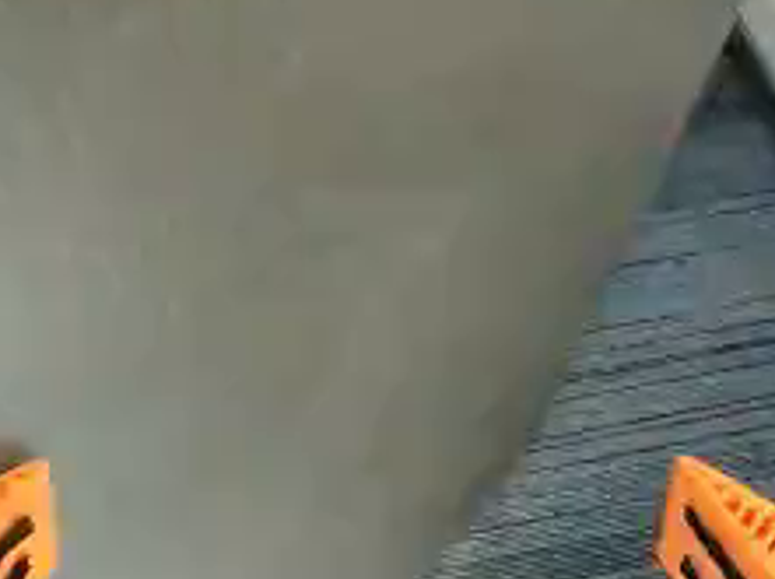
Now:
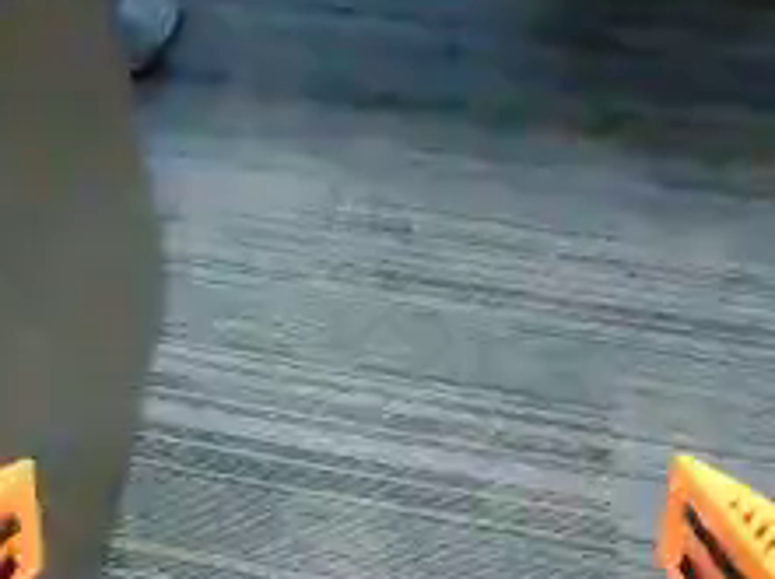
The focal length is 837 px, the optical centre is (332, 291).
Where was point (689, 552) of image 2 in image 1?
on the gripper
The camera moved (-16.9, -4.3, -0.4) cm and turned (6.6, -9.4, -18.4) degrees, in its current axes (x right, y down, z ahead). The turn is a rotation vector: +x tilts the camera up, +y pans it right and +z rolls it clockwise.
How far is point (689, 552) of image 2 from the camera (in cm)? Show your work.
Same point in image 1: it moves with the camera, so can't triangulate
Depth by eye ≈ 17.1 cm
